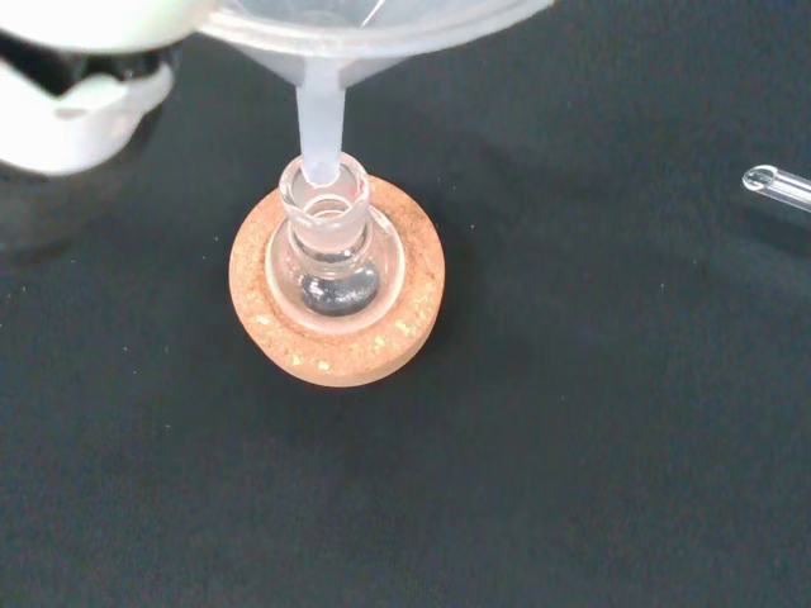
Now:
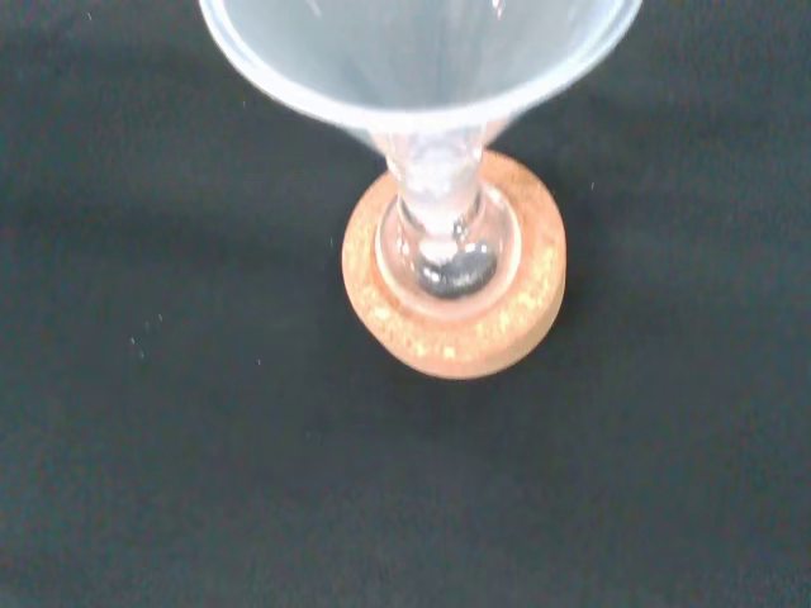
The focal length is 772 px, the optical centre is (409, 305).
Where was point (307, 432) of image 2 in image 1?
[169, 424]
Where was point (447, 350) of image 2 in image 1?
[322, 363]
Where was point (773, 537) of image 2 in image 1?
[582, 563]
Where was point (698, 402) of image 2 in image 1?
[537, 436]
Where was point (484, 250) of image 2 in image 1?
[369, 273]
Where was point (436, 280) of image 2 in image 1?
[320, 296]
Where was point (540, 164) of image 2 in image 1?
[429, 197]
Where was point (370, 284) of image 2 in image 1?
[255, 290]
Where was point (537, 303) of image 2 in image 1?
[412, 331]
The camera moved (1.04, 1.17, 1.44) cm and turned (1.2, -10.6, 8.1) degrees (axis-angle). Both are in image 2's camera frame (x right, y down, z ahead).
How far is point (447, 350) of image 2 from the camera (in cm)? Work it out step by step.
Match in image 1: (322, 363)
Lens distortion: small
With the camera's turn undone = (322, 363) rotated by (-1.2, 10.6, -8.1) degrees = (475, 381)
Parallax in y = 381 - 350 = 31 px
Pixels from centre = 381 - 305 = 76 px
Depth = (focal length * move down - pixels from centre * move ahead) / parallax = (772 * 1.17 - 76 * 1.44) / 31 = (903.24 - 109.44) / 31 = 793.8 / 31 = 25.6 cm
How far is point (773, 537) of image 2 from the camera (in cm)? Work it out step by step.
Match in image 1: (582, 563)
Lens distortion: small
With the camera's turn undone = (582, 563) rotated by (-1.2, 10.6, -8.1) degrees = (781, 559)
Parallax in y = 559 - 537 = 22 px
Pixels from centre = 559 - 305 = 254 px
Depth = (focal length * move down - pixels from centre * move ahead) / parallax = (772 * 1.17 - 254 * 1.44) / 22 = (903.24 - 365.76) / 22 = 537.48 / 22 = 24.4 cm
